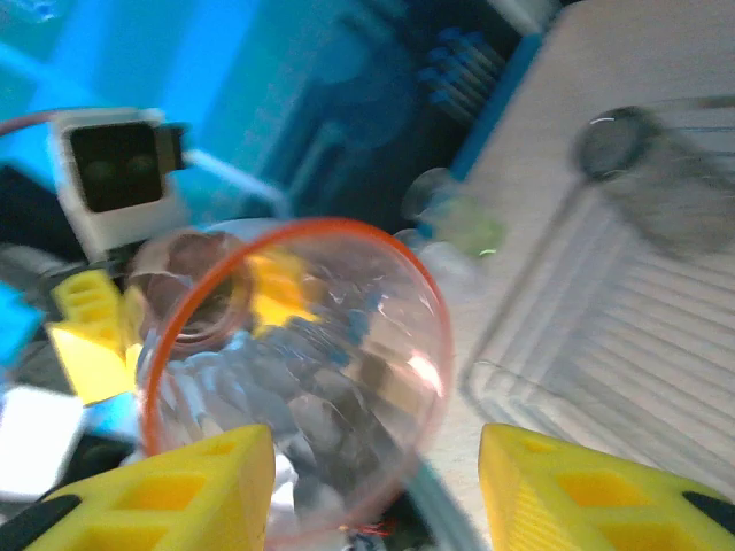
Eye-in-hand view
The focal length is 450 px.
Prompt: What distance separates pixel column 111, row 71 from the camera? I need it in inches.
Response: approximately 23.8 inches

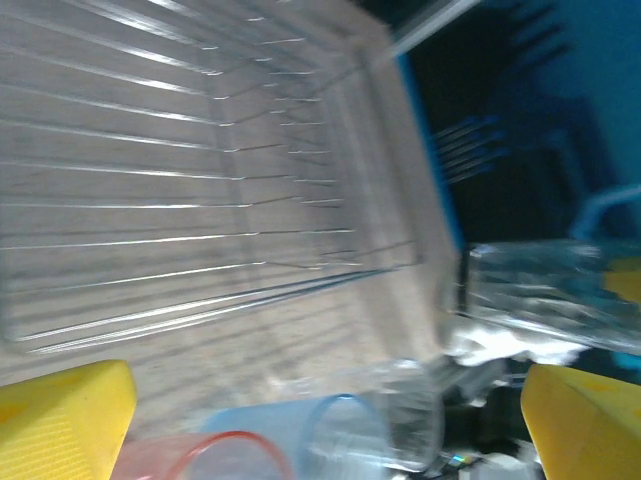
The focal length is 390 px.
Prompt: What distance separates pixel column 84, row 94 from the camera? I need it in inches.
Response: approximately 13.1 inches

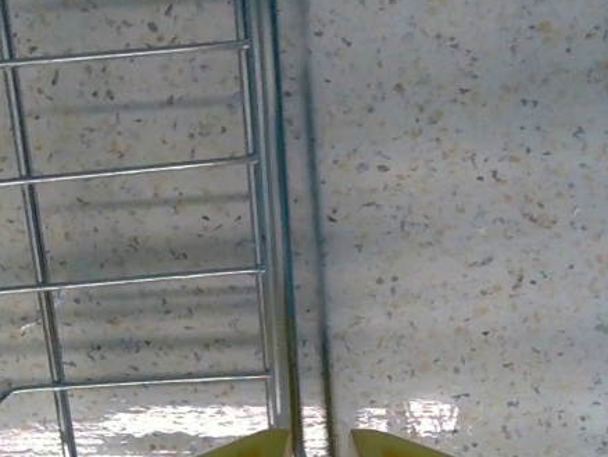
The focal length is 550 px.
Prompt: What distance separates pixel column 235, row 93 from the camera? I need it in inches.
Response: approximately 6.7 inches

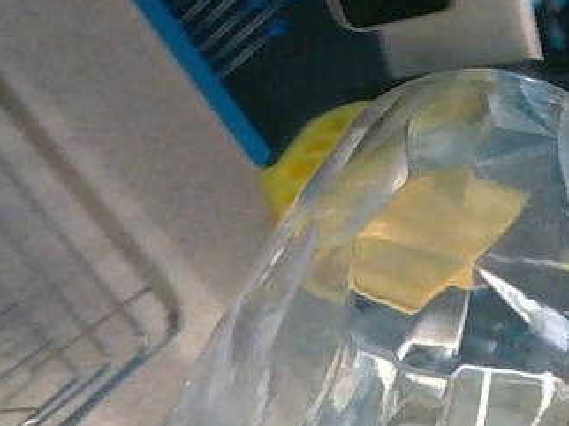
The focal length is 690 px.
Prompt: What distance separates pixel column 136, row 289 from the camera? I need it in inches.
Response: approximately 21.7 inches

